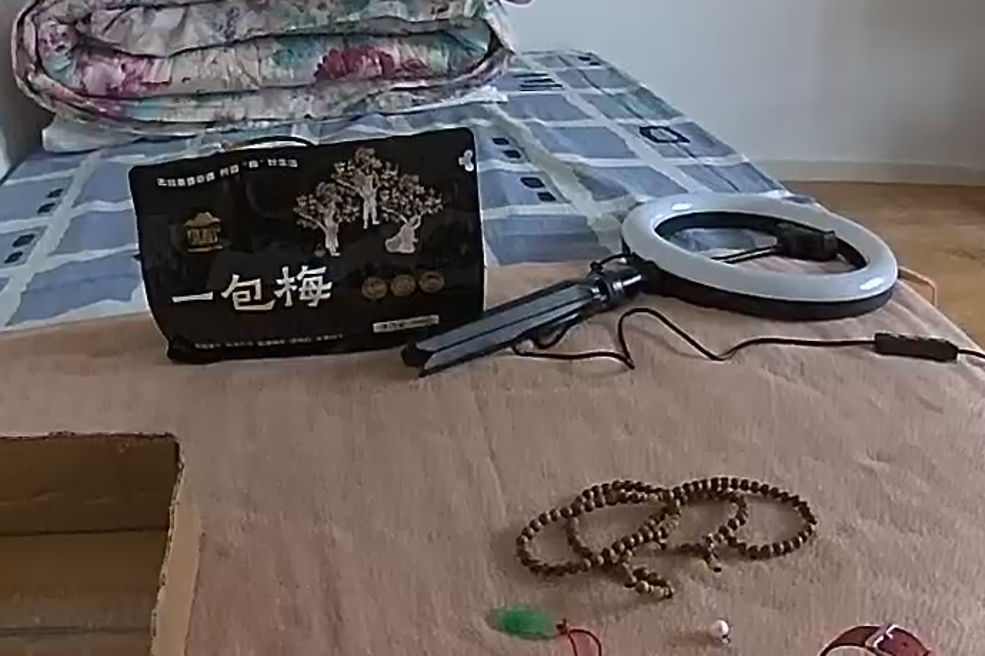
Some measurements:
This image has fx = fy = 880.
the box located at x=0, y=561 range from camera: 43.2 cm
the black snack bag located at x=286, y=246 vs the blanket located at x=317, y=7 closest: The black snack bag
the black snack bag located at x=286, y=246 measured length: 23.4 cm
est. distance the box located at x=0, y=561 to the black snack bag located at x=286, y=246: 27.9 cm
